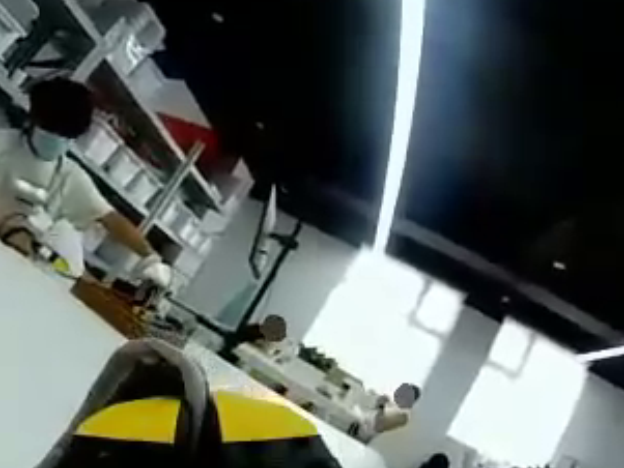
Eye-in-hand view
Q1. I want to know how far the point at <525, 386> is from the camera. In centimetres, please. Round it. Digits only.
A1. 507

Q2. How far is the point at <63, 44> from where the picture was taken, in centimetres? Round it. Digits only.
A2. 237

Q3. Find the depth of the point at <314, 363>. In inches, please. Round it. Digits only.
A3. 146

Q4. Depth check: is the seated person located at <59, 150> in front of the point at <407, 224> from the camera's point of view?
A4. Yes.

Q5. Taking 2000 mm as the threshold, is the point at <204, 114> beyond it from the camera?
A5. Yes.

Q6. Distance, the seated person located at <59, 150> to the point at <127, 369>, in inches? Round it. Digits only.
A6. 58

